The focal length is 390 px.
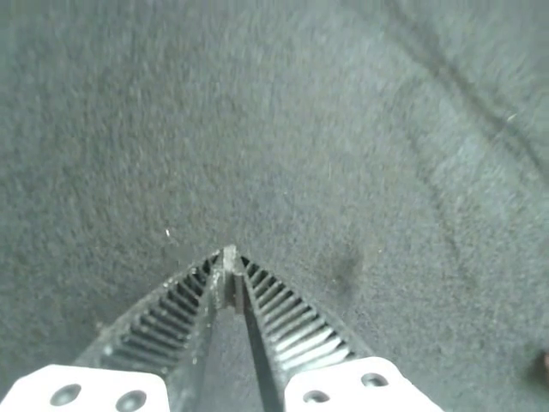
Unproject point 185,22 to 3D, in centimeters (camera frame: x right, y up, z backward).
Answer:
(-4.1, 8.3, -17.8)

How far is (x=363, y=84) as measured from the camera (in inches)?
6.97

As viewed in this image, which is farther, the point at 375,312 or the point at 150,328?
the point at 375,312

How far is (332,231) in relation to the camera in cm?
16.0

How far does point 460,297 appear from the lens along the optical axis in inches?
6.18

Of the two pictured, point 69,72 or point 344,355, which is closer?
point 344,355

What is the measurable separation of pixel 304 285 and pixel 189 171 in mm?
67

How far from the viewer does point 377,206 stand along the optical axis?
16.4 cm

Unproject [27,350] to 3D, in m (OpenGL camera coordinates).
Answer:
(-0.090, -0.054, -0.141)

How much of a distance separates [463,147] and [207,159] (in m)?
0.113

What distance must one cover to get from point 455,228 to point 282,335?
0.345 ft

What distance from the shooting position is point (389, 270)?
0.157 metres

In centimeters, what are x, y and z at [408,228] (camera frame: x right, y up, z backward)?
(5.6, -1.1, -16.2)

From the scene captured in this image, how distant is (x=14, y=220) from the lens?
0.152 metres

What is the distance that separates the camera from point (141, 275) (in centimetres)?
15.1

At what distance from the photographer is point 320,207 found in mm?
162

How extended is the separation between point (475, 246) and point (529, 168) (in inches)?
1.80

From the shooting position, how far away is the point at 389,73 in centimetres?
17.9

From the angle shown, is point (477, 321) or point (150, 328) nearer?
point (150, 328)

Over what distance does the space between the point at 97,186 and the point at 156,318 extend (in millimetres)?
84

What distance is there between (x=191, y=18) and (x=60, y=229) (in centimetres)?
10.9
